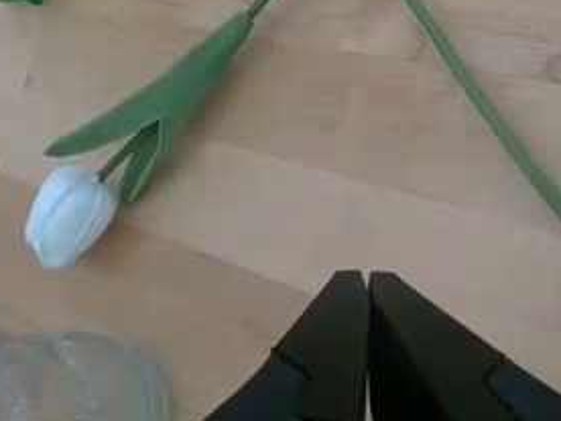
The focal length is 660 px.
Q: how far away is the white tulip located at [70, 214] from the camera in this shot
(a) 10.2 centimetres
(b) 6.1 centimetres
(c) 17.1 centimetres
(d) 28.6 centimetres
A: (d) 28.6 centimetres
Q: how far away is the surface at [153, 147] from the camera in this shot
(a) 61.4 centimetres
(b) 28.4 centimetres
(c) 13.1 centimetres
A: (b) 28.4 centimetres
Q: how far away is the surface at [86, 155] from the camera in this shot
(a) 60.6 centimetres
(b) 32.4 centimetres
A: (b) 32.4 centimetres
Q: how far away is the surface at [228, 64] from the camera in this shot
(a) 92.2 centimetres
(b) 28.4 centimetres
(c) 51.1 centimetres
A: (b) 28.4 centimetres
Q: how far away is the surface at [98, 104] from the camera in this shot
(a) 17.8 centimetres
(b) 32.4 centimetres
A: (b) 32.4 centimetres
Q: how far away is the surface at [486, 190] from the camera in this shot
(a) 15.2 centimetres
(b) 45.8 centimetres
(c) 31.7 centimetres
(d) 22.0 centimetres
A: (d) 22.0 centimetres
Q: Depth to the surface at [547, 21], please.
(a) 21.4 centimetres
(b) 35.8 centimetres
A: (a) 21.4 centimetres
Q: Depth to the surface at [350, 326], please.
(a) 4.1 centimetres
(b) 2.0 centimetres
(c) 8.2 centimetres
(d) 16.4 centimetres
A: (c) 8.2 centimetres
